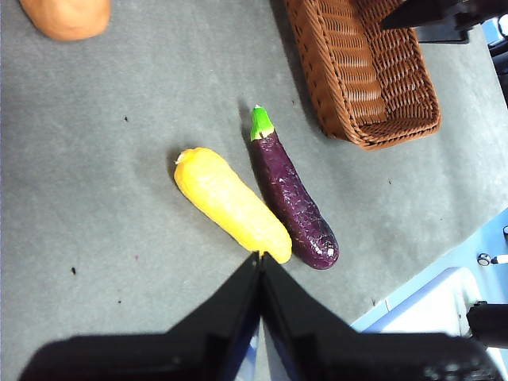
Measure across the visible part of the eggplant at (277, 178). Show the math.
Actual span ≈ 15.3 cm
Endpoints: (251, 129), (327, 268)
Span in the image = √((327 - 251)² + (268 - 129)²) = 158 px
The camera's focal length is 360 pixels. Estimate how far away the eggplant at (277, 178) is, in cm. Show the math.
Distance from the camera = focal length · actual span / span in the image = 360 · 15.3 / 158 = 34.9 cm
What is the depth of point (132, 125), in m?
0.293
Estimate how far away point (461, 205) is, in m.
0.587
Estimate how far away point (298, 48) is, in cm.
42.3
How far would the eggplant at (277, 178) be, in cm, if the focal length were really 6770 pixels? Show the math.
Distance from the camera = focal length · actual span / span in the image = 6770 · 15.3 / 158 = 655.6 cm
